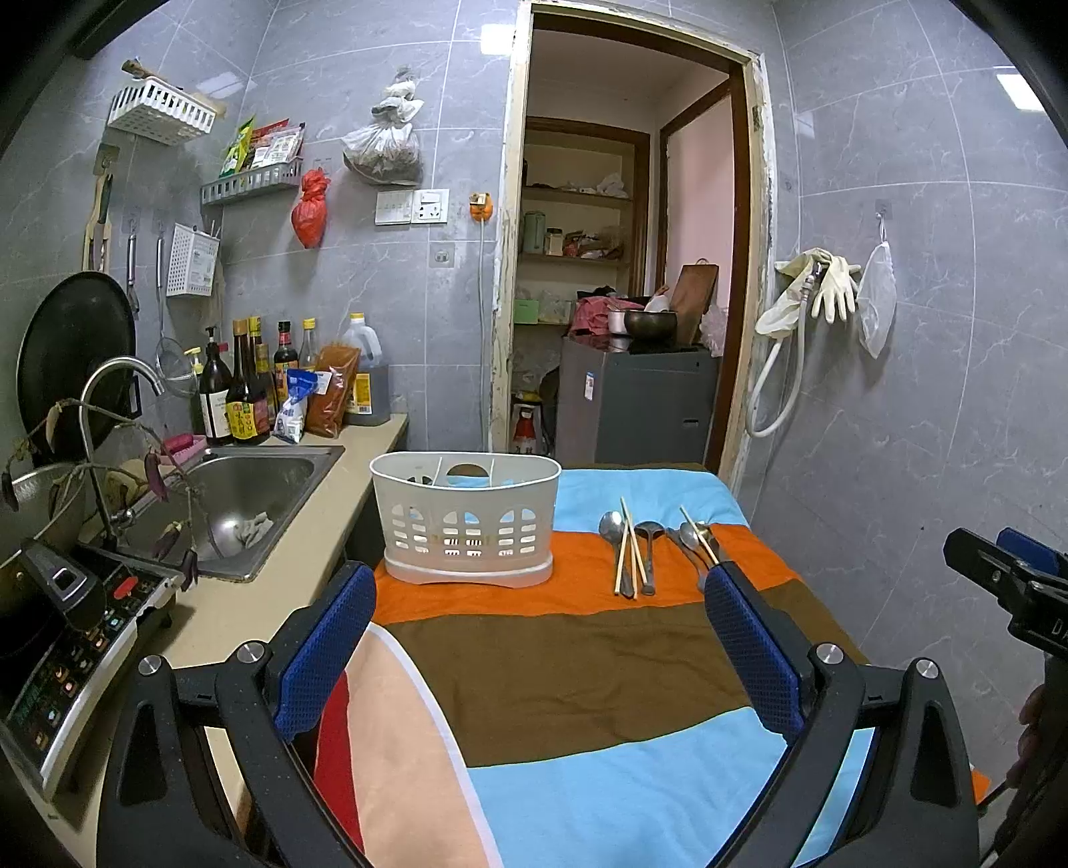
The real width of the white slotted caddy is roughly 7 in.
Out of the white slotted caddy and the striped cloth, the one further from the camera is the white slotted caddy.
